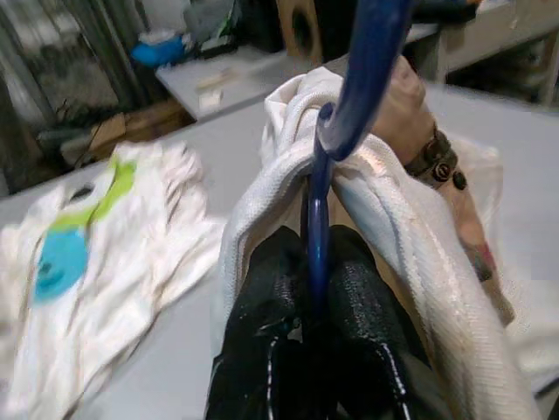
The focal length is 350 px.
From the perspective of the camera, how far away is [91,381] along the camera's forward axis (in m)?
0.307

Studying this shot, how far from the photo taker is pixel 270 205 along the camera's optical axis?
88mm

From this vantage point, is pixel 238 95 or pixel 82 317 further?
pixel 238 95

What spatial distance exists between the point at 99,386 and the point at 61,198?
0.289 metres

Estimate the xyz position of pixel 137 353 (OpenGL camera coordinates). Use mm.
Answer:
(-132, -138, -328)

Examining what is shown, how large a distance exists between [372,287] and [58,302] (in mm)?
387

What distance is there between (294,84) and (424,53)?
1.005 metres

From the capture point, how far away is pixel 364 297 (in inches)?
2.49

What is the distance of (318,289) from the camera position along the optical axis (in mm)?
71

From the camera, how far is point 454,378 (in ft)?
0.213

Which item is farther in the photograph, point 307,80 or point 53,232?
point 53,232

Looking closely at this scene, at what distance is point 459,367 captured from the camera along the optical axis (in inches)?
2.54

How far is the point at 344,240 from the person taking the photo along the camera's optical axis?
8.0 centimetres

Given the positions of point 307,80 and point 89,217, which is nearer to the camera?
point 307,80

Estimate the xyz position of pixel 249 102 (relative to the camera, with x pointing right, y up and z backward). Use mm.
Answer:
(-70, 250, -844)

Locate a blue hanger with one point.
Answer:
(350, 97)

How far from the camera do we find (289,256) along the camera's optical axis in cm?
7.4
